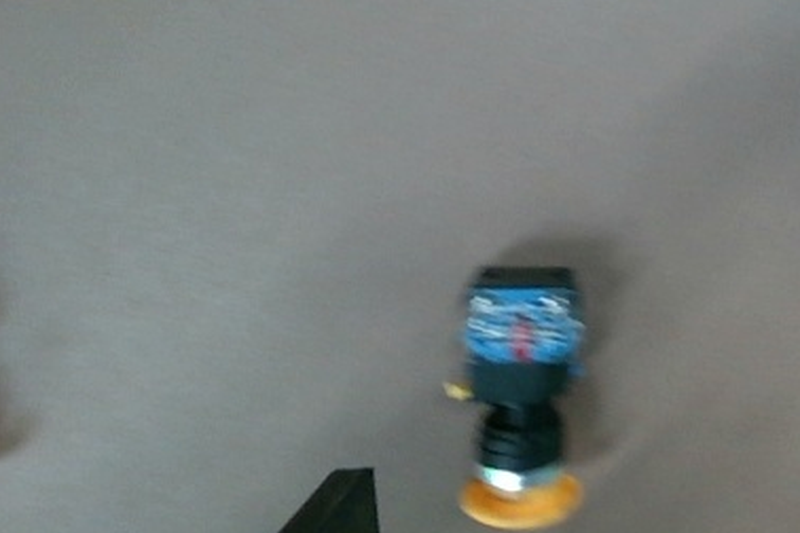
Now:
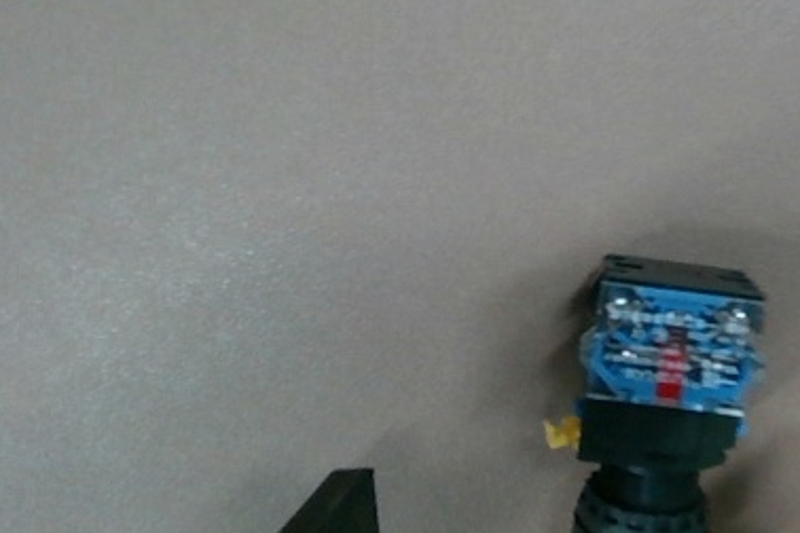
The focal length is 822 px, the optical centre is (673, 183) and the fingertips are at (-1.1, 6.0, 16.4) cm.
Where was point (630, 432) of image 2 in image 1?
[501, 381]
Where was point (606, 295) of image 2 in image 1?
[473, 297]
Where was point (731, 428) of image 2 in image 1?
[564, 370]
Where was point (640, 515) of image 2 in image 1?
[513, 432]
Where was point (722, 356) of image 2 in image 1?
[552, 327]
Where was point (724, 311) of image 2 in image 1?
[550, 298]
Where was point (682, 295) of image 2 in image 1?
[521, 291]
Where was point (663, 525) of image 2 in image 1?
[530, 436]
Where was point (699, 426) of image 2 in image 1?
[544, 372]
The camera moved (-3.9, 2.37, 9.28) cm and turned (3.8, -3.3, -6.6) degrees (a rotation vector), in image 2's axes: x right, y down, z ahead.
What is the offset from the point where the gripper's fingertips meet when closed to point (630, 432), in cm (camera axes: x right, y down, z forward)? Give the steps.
Match in image 1: (501, 381)
Lens distortion: small
With the camera's turn undone = (501, 381) rotated by (-3.8, 3.3, 6.6) degrees = (522, 418)
Parallax in x = 522 − 630 = -108 px
Pixels from centre = 522 − 673 = -151 px
Depth = (focal length × move right − pixels from centre × move ahead) ÷ parallax = (822 × (-3.9) − (-151) × 9.28) ÷ (-108) = (-3205.8 − (-1401.28)) ÷ (-108) = -1804.52 ÷ (-108) = 16.7 cm
Right of the camera = (x − centre x) × depth ÷ focal length = (630 − 673) × 16.7 ÷ 822 = -0.9 cm
Down from the camera = (y − centre y) × depth ÷ focal length = (432 − 183) × 16.7 ÷ 822 = 5.1 cm
From the fingertips = (right, down, depth) − fingertips = (-0.9, 5.1, 16.7) − (-1.1, 6.0, 16.4) = (0.2, -0.9, 0.3) cm
Is that point where the fingertips would close? maybe
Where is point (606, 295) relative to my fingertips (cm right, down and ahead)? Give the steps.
Match in image 1: (473, 297)
Lens distortion: small
With the camera's turn undone = (473, 297) rotated by (-3.8, 3.3, 6.6) degrees = (506, 330)
Parallax in x = 506 − 606 = -100 px
Pixels from centre = 506 − 673 = -167 px
Depth = (focal length × move right − pixels from centre × move ahead) ÷ parallax = (822 × (-3.9) − (-167) × 9.28) ÷ (-100) = (-3205.8 − (-1549.76)) ÷ (-100) = -1656.04 ÷ (-100) = 16.6 cm
Right of the camera = (x − centre x) × depth ÷ focal length = (606 − 673) × 16.6 ÷ 822 = -1.4 cm
Down from the camera = (y − centre y) × depth ÷ focal length = (295 − 183) × 16.6 ÷ 822 = 2.3 cm
From the fingertips = (right, down, depth) − fingertips = (-1.4, 2.3, 16.6) − (-1.1, 6.0, 16.4) = (-0.3, -3.7, 0.2) cm
Is that point where the fingertips would close? no
